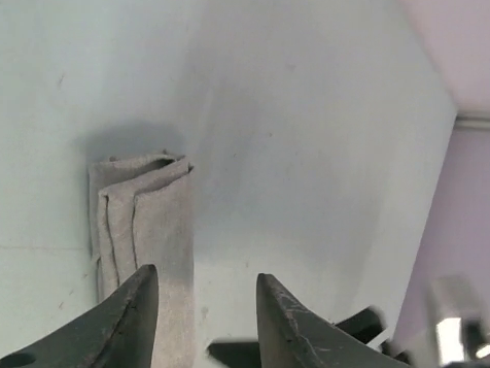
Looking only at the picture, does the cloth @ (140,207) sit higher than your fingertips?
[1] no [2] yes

2

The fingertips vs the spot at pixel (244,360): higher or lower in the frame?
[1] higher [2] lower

1

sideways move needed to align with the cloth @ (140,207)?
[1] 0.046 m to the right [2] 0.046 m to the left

2

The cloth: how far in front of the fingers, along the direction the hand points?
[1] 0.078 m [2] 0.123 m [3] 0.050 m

2

